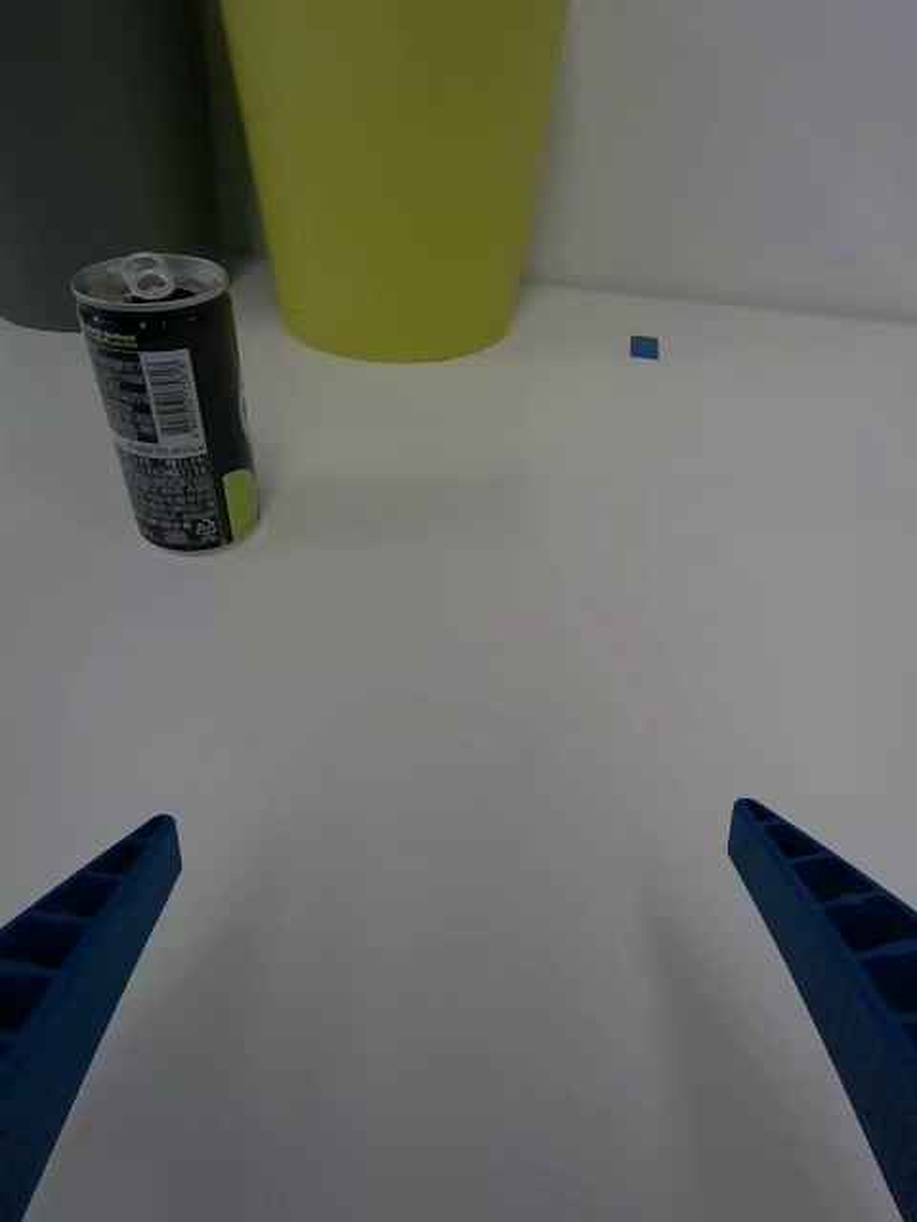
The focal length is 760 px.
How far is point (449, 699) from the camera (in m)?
0.26
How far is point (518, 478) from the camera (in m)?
0.37
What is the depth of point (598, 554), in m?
0.32
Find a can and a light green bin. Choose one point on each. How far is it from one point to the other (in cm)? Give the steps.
Can: at (170, 411), depth ≈ 26.5 cm
Light green bin: at (392, 174), depth ≈ 38.8 cm
Difference across the image ≈ 17.2 cm
Depth difference = 38.8 - 26.5 = 12.3 cm
Distance = √(difference across the image² + depth difference²) = √(17.2² + 12.3²) = 21.1 cm
